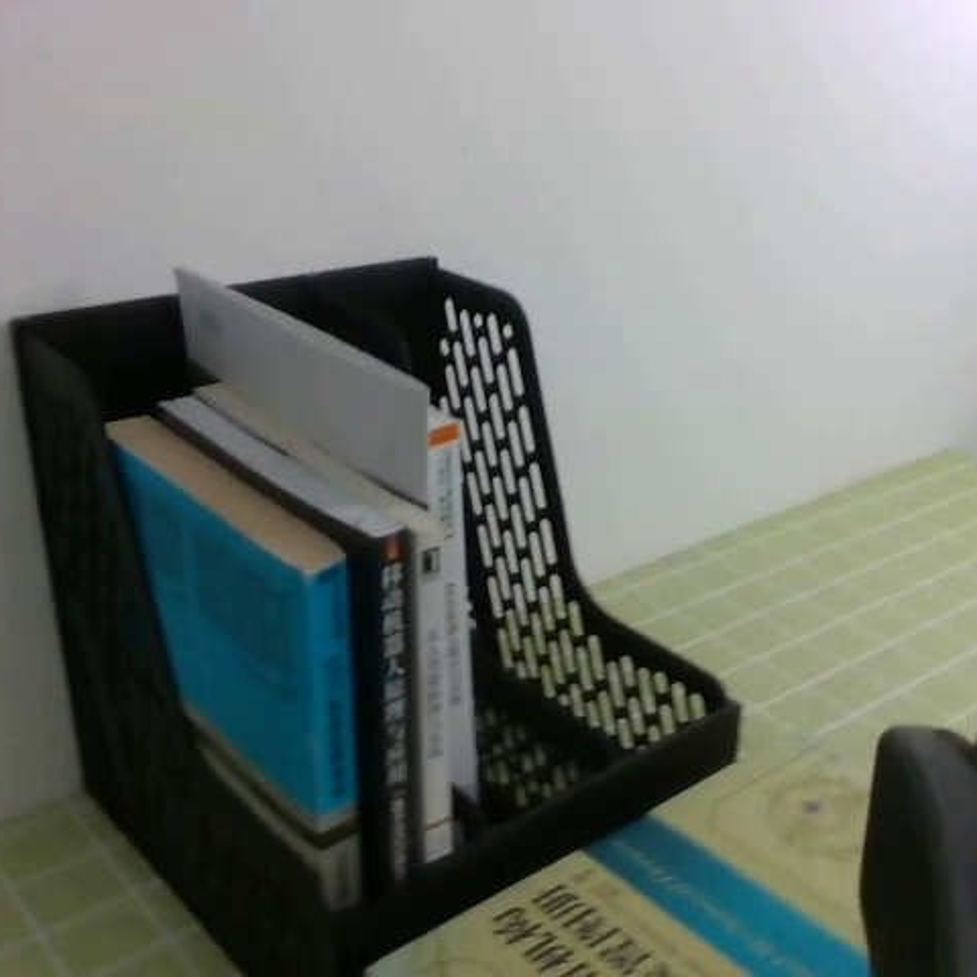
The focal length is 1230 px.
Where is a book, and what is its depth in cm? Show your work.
Location: (245, 581)
Edges: (218, 465), (319, 837)
Span in pixels = √((319 − 218)² + (837 − 465)²) = 385 px
True span ≈ 15.0 cm
Depth = focal length × true span ÷ span in pixels = 1230 × 15.0 ÷ 385 = 47.9 cm
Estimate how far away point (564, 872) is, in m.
0.538
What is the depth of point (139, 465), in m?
0.504
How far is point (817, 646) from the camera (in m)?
0.807
